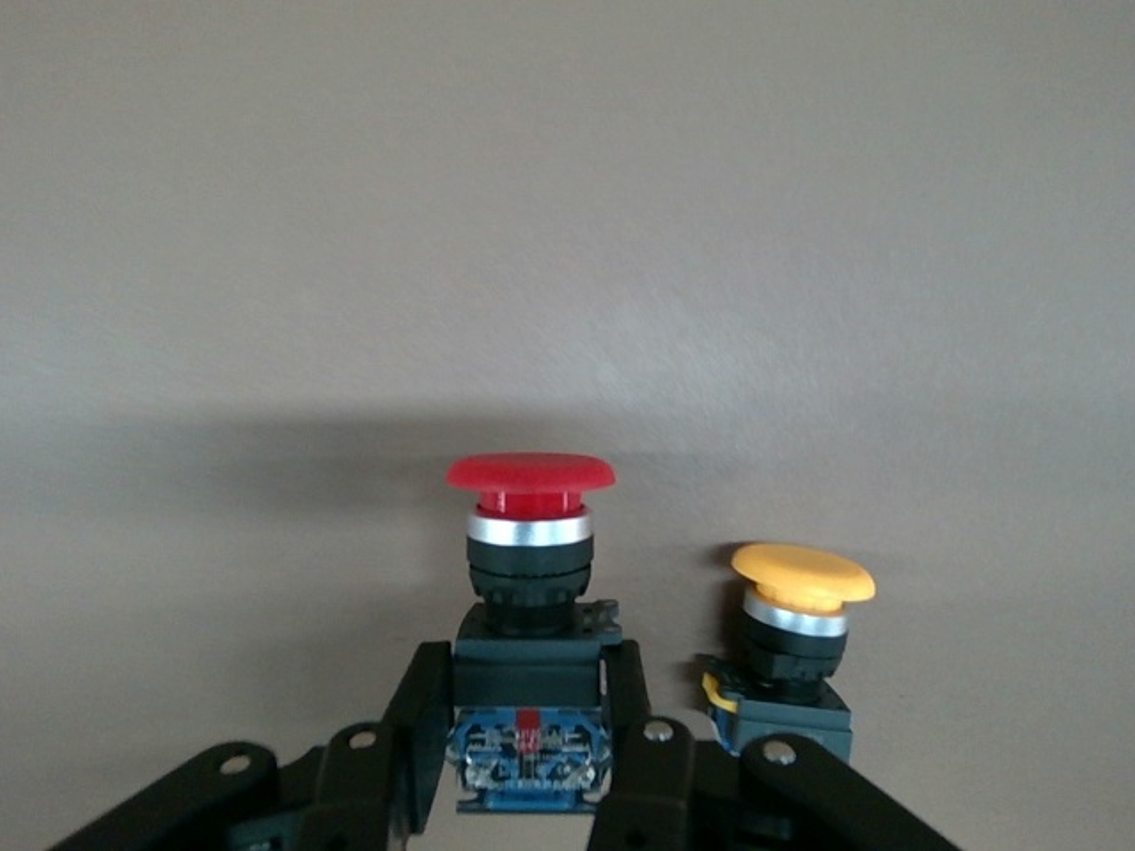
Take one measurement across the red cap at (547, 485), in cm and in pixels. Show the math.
Real size ≈ 3.5 cm
Endpoints: (454, 485), (607, 485)
Size in pixels = 607 - 454 = 153 px
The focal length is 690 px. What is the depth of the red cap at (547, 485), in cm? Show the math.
Depth = focal length · real size / size in pixels = 690 · 3.5 / 153 = 15.8 cm
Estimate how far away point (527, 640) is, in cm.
15.1
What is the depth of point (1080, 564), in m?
0.22
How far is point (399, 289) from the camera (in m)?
0.20
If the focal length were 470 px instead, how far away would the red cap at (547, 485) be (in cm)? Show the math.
Depth = focal length · real size / size in pixels = 470 · 3.5 / 153 = 10.8 cm
